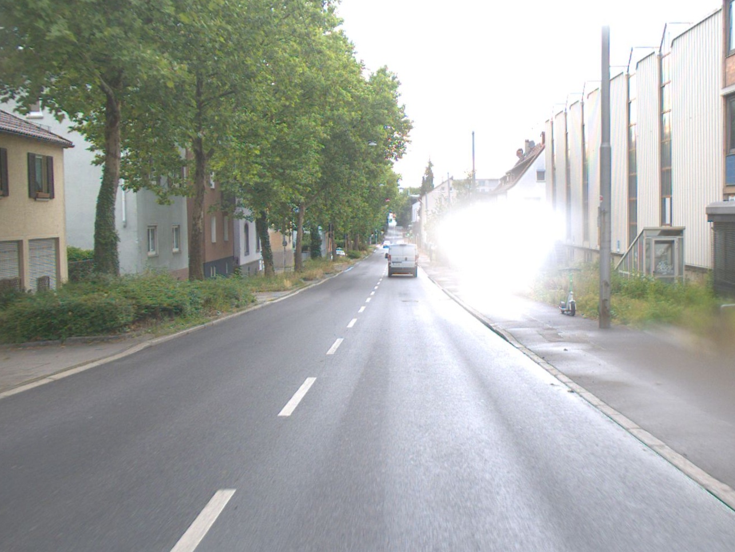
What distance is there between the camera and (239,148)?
2743 cm

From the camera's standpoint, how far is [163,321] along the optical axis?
65.1 ft

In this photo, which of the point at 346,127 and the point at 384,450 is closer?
the point at 384,450

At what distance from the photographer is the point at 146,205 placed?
42.5m

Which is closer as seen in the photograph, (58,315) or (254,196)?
(58,315)

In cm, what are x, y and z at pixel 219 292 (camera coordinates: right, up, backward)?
(-405, -42, -2586)

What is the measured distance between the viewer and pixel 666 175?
4005 cm

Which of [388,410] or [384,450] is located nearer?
[384,450]

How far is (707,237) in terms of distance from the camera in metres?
34.5

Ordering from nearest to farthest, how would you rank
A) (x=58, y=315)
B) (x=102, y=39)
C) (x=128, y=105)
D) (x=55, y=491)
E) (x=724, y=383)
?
1. (x=55, y=491)
2. (x=724, y=383)
3. (x=102, y=39)
4. (x=58, y=315)
5. (x=128, y=105)

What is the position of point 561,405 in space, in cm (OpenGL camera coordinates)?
(210, -133, -988)

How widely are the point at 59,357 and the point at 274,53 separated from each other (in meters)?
19.6

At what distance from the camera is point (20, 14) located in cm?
1306

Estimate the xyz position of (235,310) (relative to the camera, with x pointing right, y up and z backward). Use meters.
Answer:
(-3.67, -0.92, -26.22)

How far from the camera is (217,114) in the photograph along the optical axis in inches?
1275

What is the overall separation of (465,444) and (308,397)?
310 centimetres

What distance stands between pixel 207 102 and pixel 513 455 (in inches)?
875

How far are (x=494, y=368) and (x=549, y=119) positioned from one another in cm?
5964

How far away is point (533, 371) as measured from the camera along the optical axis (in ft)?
42.4

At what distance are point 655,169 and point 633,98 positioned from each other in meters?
5.57

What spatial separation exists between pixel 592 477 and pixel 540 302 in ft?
74.6

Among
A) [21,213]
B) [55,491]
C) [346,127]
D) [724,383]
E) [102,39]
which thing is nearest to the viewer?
[55,491]

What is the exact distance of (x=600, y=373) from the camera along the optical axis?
40.3 ft
